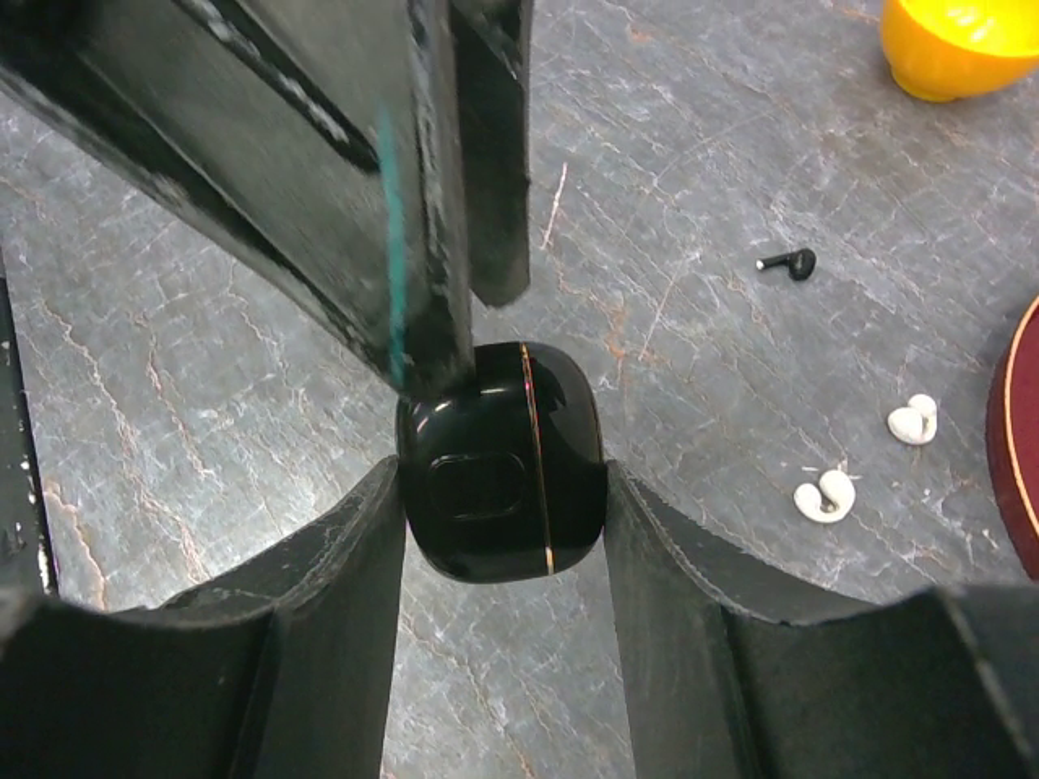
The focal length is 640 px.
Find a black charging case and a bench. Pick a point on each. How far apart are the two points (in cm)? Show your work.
Black charging case: pixel (495, 426), depth ~ 12.9 cm
Bench: pixel (181, 406), depth ~ 33.0 cm
Gap across the image ~ 17.1 cm
Depth gap = 33.0 - 12.9 = 20.1 cm
Straight-line distance = sqrt(gap across the image**2 + depth gap**2) = sqrt(17.1**2 + 20.1**2) = 26.4 cm
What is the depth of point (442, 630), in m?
0.286
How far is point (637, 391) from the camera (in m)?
0.336
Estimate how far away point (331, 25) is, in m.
0.079
